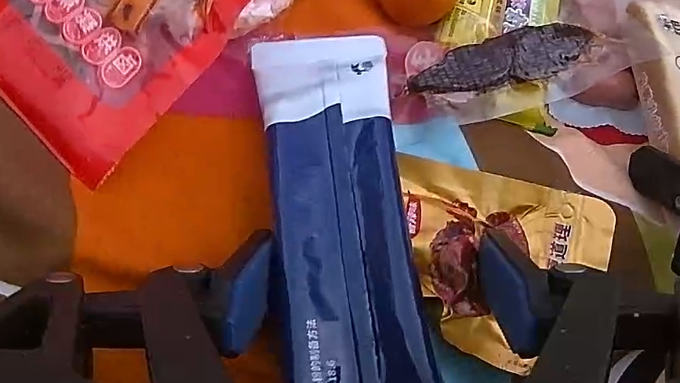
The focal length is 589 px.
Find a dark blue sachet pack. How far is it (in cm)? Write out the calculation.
Pixel: (339, 214)
Edge pixels: (274, 233), (403, 215)
Span in the image = sqrt((403 - 274)^2 + (233 - 215)^2) = 130 px
Real span: about 3.1 cm
Distance = focal length * real span / span in the image = 589 * 3.1 / 130 = 14.0 cm
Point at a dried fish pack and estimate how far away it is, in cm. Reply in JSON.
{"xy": [504, 65], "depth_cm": 22.0}
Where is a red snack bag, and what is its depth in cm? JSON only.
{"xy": [123, 10], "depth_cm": 16.2}
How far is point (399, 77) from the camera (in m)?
0.210
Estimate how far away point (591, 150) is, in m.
0.229
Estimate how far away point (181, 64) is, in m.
0.167
